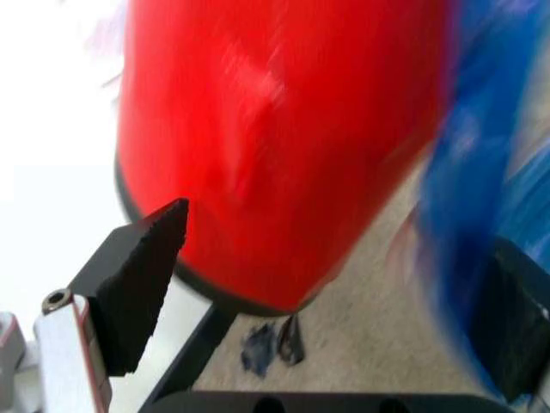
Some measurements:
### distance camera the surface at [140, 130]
0.136 meters

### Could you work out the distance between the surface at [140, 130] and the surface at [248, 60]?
0.066 meters

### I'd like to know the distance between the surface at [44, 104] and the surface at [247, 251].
0.276 meters

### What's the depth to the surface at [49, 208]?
0.288 meters

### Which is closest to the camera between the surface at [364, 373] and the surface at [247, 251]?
The surface at [247, 251]

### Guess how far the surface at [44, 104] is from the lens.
0.280 meters

